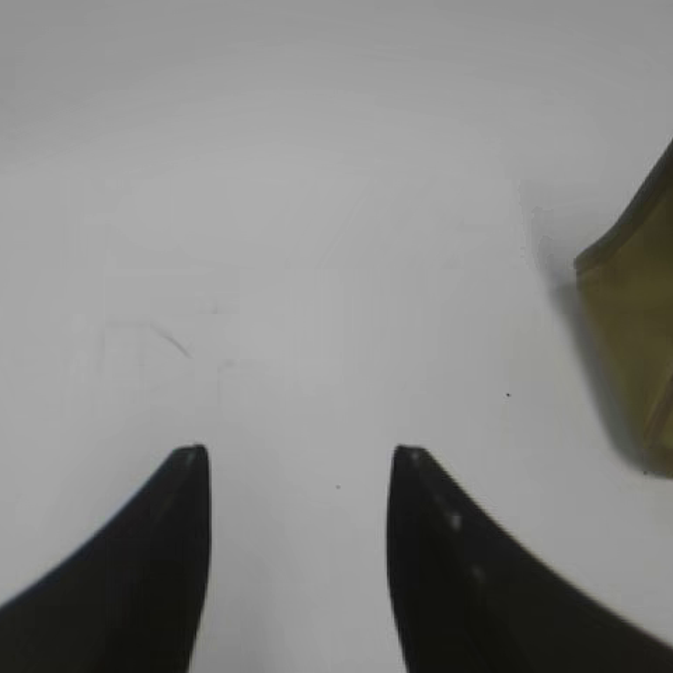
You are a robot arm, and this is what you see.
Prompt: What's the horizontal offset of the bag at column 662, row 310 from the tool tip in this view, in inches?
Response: right: 8.1 in

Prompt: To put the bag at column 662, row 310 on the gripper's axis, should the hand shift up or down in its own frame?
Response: down

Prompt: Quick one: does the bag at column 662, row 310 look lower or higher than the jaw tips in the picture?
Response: higher

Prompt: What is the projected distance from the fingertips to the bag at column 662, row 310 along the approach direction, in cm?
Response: about 26.5 cm

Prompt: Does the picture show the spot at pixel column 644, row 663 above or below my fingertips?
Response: below

